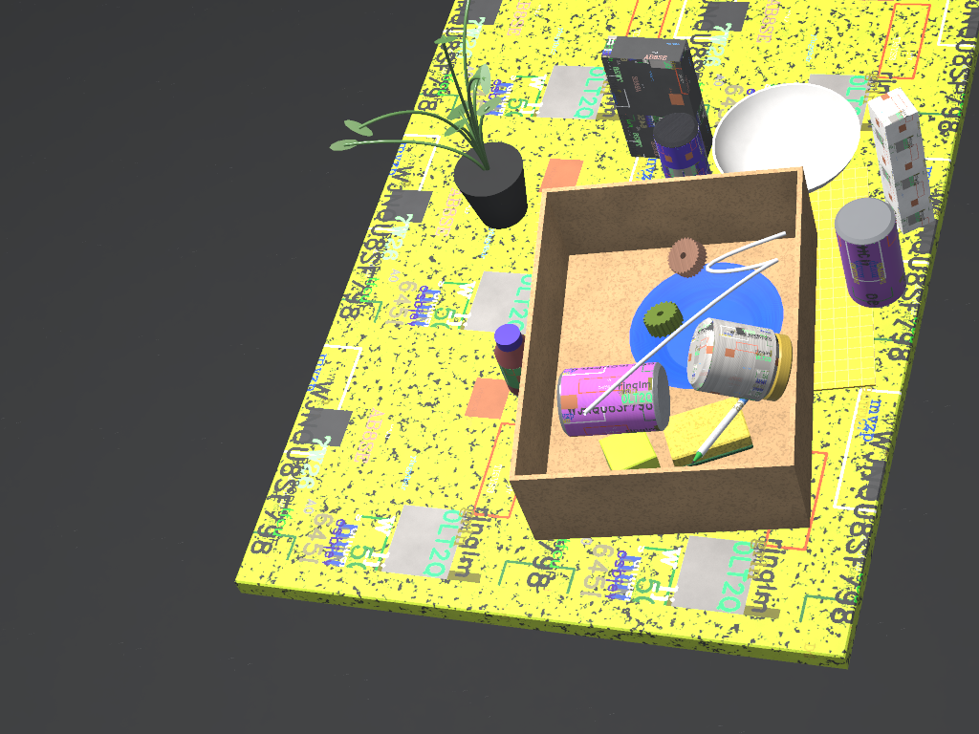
The spot at column 62, row 391 or the pen located at column 719, row 429, which one's closer? Tell me briefly.
The pen located at column 719, row 429, by the look of it.
is the spot at column 288, row 385 behind the gear located at column 686, row 257 depth-wise
(Y/N)
Y
Say the depth of the box located at column 652, row 88. Use cm. Tell me briefly.
The camera is 269 cm from the box located at column 652, row 88.
Where along the depth axis is the spot at column 883, row 331, counting from the camera (cm)? Tell me briefly.
Around 256 cm.
What's the range from the camera to the spot at column 274, row 31 (cm)? Tell me briefly.
It's about 443 cm away.
Using depth, how far is the pen located at column 719, row 429 from the gear located at column 686, row 257 (cm)? Tell me briefly.
roughly 24 cm
How far does the camera sit from the spot at column 522, row 431 (cm)? Tell me briefly.
The camera is 246 cm from the spot at column 522, row 431.
What is the depth value of the spot at column 737, row 222 (cm)? Tell me briefly.
265 cm or so.
